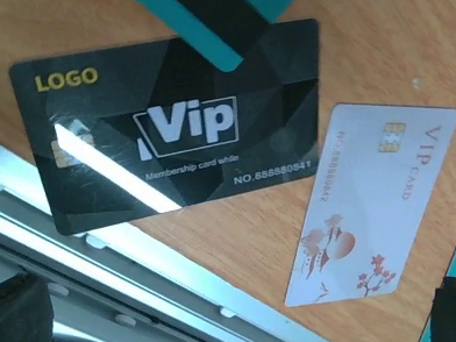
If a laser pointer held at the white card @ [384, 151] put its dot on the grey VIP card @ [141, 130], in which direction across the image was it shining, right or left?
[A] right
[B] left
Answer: [B]
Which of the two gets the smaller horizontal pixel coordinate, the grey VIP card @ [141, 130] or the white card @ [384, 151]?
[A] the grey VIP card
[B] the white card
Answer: [A]
